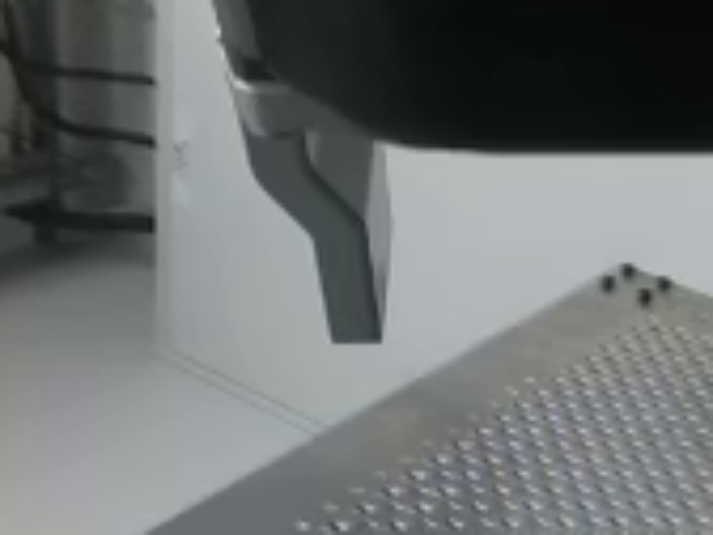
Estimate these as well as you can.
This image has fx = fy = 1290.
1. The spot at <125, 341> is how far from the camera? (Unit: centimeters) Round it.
Depth: 217 cm.
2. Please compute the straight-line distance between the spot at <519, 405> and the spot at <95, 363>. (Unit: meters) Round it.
That's roughly 1.45 m.
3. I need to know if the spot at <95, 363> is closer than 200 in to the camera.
yes
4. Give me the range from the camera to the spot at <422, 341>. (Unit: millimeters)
Somewhere near 1722 mm.
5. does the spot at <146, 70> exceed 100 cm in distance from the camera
yes
